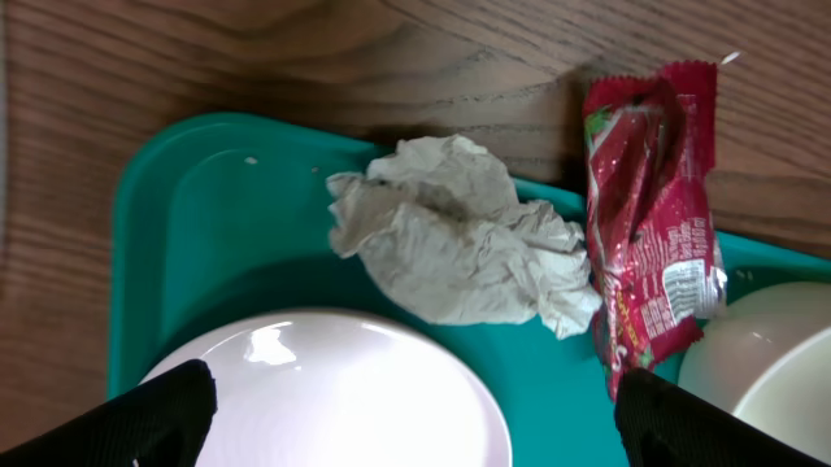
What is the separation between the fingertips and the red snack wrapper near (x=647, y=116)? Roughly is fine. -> My estimate: 12 centimeters.
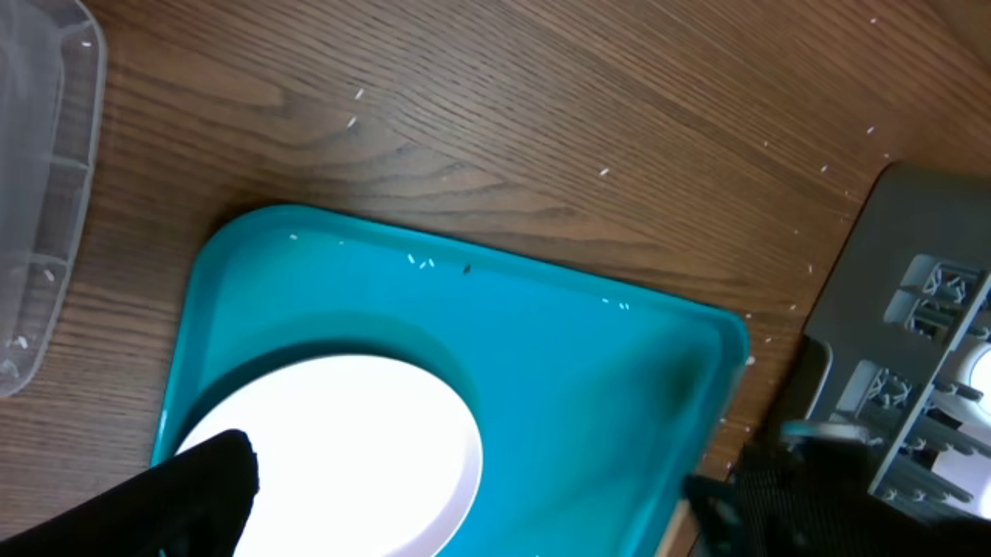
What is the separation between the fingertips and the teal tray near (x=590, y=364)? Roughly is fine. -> My estimate: 29 centimeters.
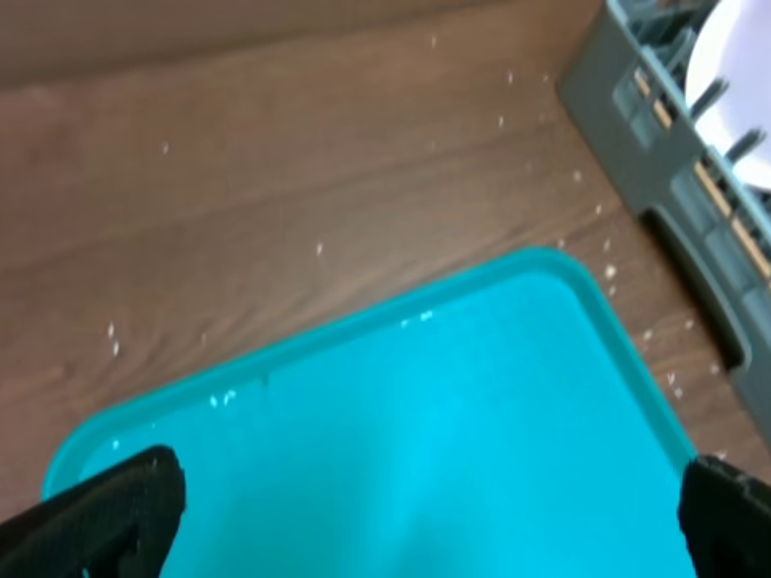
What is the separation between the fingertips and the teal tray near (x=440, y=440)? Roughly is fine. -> My estimate: 29 centimeters.
